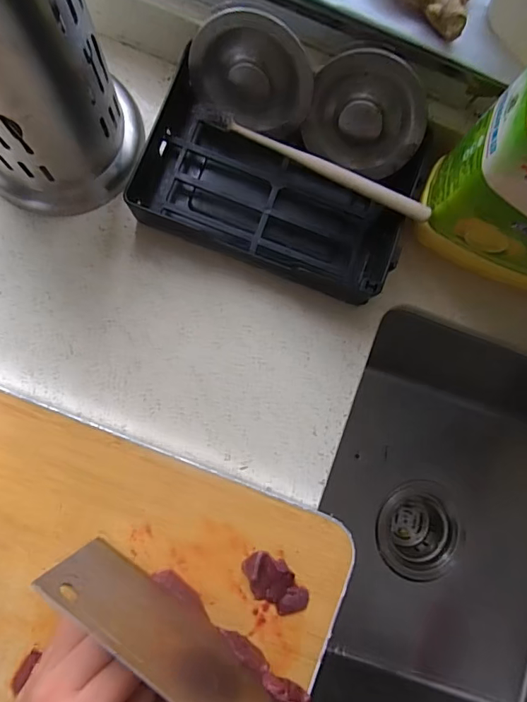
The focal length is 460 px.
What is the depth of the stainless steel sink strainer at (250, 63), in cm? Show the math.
Edge pixels: (251, 7), (252, 130)
Actual span ≈ 8.2 cm
Span in the image = √((252 - 251)² + (130 - 7)²) = 123 px
Depth = focal length · actual span / span in the image = 460 · 8.2 / 123 = 30.7 cm
